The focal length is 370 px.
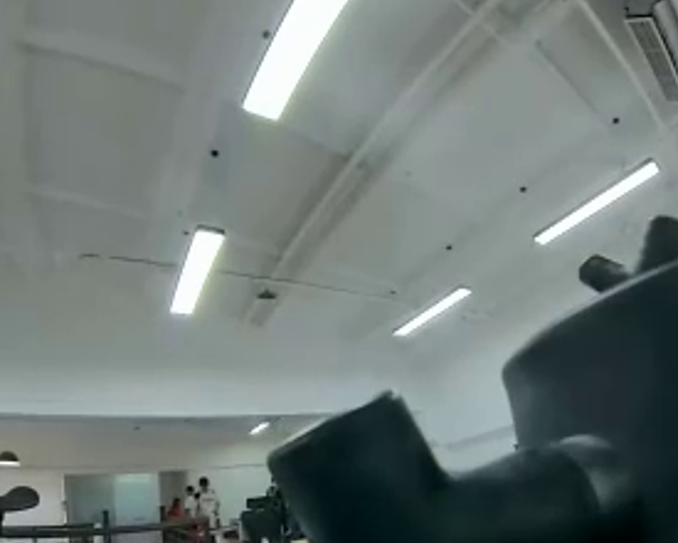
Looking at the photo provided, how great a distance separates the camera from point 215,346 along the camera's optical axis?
4817 millimetres

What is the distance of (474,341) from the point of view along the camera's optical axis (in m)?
5.451

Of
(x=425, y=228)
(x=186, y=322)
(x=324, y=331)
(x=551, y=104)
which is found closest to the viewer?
(x=551, y=104)

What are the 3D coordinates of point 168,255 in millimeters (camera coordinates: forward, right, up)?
(4106, -1897, 217)

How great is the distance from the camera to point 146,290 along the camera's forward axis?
4.489m

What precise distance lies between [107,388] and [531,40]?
5207 mm

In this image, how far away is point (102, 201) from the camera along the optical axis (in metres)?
3.455

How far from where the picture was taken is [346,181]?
349.4cm

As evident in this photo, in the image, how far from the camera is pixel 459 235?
4193 mm

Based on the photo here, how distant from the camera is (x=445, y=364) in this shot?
5.860 meters

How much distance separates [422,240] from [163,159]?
2769 mm

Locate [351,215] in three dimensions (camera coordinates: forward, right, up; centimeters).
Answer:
(370.5, 11.6, 54.9)

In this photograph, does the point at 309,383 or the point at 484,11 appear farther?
the point at 309,383

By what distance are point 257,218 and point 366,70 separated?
1840mm

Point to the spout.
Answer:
(442,519)

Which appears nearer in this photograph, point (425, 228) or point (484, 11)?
point (484, 11)

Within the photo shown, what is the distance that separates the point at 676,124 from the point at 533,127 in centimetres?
132.2

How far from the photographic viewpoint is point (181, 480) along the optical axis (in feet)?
17.947
